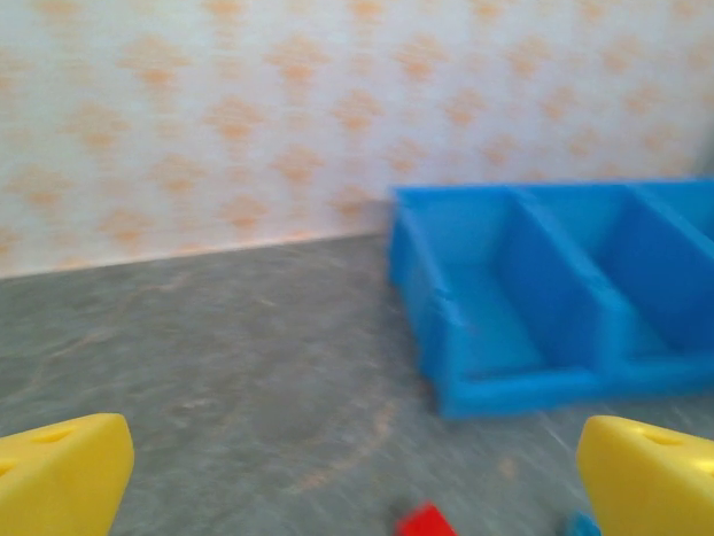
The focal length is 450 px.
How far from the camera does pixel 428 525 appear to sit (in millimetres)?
320

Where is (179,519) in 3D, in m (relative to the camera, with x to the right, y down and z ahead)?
(-0.134, 0.191, 0.336)

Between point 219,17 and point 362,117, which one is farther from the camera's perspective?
point 362,117

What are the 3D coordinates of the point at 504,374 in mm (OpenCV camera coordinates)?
(149, 108, 459)

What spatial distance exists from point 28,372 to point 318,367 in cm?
27.7

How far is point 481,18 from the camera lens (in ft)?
1.69

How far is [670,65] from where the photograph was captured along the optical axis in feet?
2.09

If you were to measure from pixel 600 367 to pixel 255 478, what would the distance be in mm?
310

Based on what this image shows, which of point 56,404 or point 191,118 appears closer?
point 56,404

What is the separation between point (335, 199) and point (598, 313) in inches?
13.66

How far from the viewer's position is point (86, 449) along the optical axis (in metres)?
0.08

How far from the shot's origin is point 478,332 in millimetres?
500

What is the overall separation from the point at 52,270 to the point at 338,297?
34.3 centimetres

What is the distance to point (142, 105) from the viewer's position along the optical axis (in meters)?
0.47

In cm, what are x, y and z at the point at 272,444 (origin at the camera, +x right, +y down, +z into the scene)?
(-7.3, 15.3, 38.7)

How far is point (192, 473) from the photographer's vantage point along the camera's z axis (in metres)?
0.36

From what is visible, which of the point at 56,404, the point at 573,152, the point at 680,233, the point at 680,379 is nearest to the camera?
the point at 56,404

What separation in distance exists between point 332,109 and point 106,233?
31.1 centimetres

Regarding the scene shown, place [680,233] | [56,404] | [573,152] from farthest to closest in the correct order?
[573,152]
[680,233]
[56,404]

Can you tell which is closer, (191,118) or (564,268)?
(564,268)

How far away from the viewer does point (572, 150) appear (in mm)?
684

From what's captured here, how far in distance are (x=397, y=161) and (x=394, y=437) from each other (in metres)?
0.36

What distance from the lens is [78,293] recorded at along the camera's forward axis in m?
0.50
